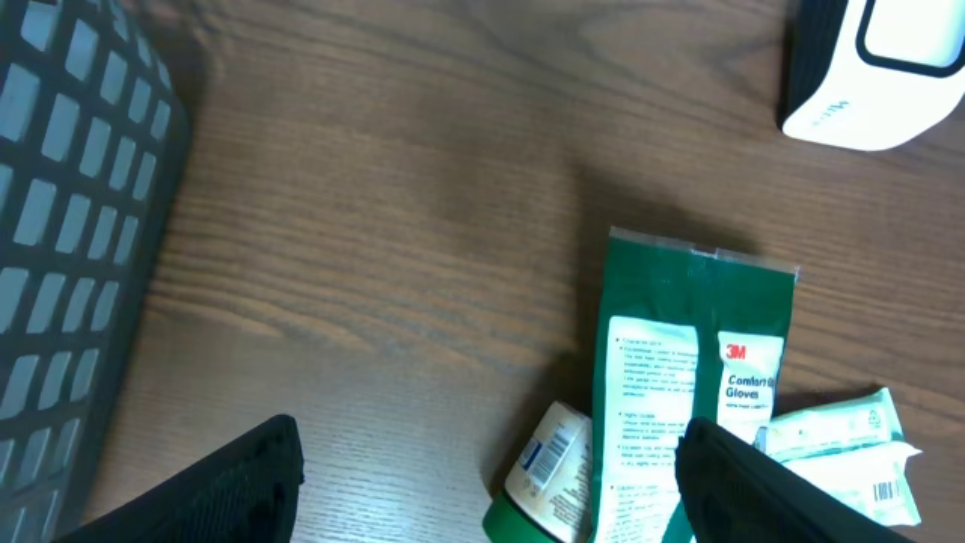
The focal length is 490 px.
- Were the teal packet at (695, 303) dragged directly toward the gripper, would it drift right or left in this view?
- Left
- Swinging the camera left or right: which one points it more at the teal packet at (695, 303)?
- Right
